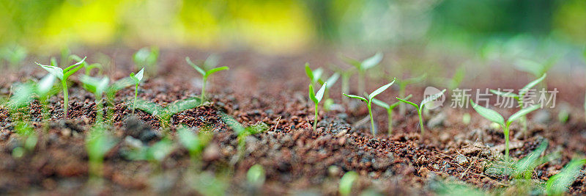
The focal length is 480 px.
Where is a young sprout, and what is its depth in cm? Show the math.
Position in the image: (502, 120)
Edges: (472, 107), (538, 108)
Size in pixels = sqrt((538 - 472)**2 + (108 - 107)**2) = 66 px
Real size ~ 3.5 cm
Distance = focal length * real size / size in pixels = 480 * 3.5 / 66 = 25.5 cm
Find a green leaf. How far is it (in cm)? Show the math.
Position in the image: (488, 114)
Edges: (470, 103), (504, 122)
Size in pixels = sqrt((504 - 470)**2 + (122 - 103)**2) = 39 px
Real size ~ 2.1 cm
Distance = focal length * real size / size in pixels = 480 * 2.1 / 39 = 25.8 cm
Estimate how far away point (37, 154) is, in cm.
20.2
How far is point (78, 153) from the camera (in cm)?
20.0
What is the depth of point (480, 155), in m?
0.282
